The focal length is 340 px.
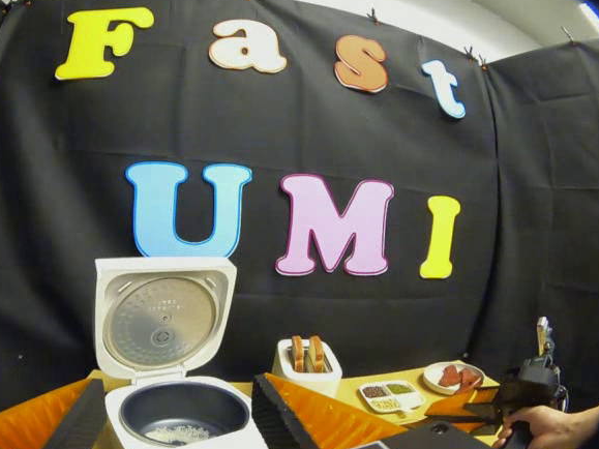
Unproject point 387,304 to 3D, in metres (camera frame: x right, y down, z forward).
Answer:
(0.290, 0.269, 0.991)

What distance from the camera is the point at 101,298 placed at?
39.1 cm

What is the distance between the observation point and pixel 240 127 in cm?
85.9

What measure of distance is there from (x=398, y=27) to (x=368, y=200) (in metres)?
0.824

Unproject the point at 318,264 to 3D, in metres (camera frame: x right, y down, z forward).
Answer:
(0.055, 0.123, 0.923)

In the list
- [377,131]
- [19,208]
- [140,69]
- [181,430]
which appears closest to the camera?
[181,430]

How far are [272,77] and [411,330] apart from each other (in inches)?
38.79

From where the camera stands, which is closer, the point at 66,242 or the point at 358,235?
the point at 66,242

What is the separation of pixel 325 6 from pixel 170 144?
0.833 metres

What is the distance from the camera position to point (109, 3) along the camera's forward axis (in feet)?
2.355

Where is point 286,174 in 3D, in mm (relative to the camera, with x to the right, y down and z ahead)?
(-32, -153, 896)

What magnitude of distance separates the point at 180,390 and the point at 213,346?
113 millimetres

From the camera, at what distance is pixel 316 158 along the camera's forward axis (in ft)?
3.036

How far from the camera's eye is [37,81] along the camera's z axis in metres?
0.649

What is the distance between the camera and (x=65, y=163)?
2.281 feet

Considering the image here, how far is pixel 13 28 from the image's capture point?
59.2 cm

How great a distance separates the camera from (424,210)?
1.040m

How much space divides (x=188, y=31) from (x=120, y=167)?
20.92 inches

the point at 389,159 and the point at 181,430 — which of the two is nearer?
the point at 181,430

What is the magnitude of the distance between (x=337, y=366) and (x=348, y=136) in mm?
696

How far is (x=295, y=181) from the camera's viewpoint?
903 mm

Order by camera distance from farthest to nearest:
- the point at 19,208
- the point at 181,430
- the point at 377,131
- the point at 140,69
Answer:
the point at 377,131
the point at 140,69
the point at 19,208
the point at 181,430

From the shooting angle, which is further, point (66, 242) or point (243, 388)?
point (243, 388)
